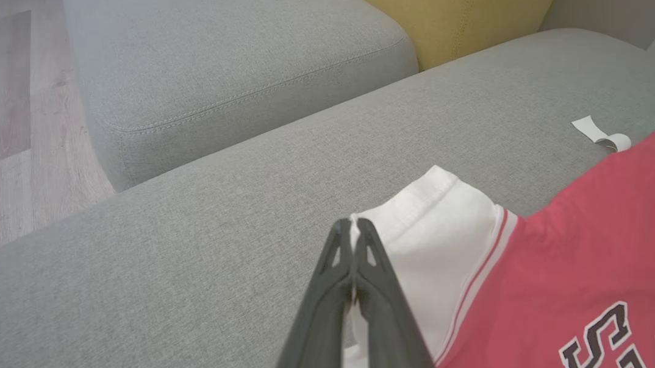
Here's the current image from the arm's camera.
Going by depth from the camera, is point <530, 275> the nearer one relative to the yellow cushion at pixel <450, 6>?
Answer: yes
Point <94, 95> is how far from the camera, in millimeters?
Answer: Roughly 444 millimeters.
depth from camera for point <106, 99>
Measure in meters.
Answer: I'd estimate 0.430 meters.
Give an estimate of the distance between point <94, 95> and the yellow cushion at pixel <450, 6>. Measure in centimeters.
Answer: Around 58.6 centimeters.
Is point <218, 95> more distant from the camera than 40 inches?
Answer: no
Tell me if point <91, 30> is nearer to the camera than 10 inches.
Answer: no
